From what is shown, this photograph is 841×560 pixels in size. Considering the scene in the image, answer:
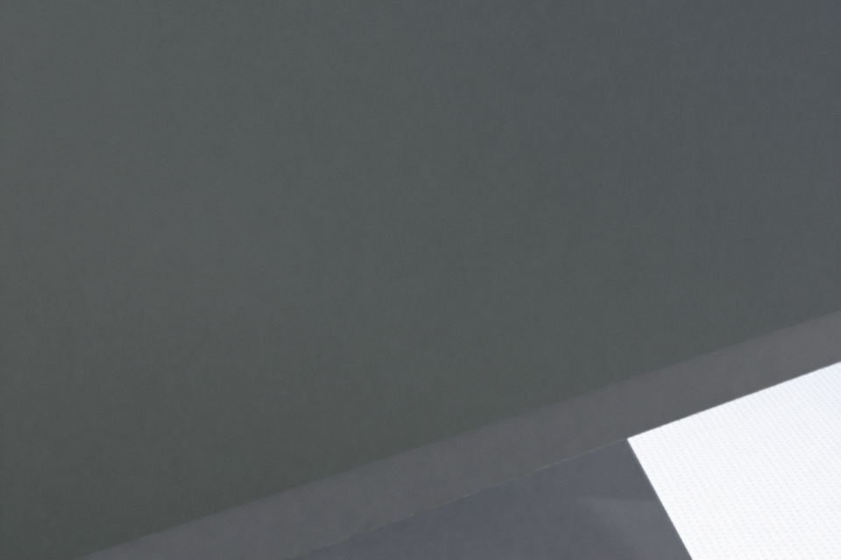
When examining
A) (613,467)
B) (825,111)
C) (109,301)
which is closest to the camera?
(109,301)

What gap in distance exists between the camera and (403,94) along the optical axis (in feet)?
0.710

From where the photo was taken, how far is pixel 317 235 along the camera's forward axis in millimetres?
213

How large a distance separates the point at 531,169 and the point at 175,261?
0.203 feet

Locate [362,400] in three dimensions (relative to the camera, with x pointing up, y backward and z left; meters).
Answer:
(-0.017, -0.226, 0.008)

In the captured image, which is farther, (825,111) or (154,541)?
(825,111)

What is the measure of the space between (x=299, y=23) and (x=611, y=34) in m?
0.059

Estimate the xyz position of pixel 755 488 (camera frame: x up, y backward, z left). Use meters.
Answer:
(-0.258, -1.959, -0.414)

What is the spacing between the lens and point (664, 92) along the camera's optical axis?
25.2 cm

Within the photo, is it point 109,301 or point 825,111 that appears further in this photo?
point 825,111

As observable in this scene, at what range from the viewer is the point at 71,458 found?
0.197 m

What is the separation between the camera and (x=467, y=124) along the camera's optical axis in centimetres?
22.6

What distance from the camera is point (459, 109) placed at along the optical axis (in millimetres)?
224

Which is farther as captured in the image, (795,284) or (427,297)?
(795,284)

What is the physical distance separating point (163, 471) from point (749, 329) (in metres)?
0.121

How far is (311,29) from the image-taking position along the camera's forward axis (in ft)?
0.668

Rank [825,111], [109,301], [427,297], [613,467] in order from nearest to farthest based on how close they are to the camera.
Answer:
[109,301]
[427,297]
[825,111]
[613,467]

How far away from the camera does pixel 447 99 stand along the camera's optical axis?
0.222 metres

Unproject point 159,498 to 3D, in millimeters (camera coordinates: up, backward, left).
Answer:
(-29, -207, 34)

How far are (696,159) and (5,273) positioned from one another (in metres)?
0.123

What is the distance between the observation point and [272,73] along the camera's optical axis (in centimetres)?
20.2

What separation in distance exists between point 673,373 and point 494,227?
0.055 m
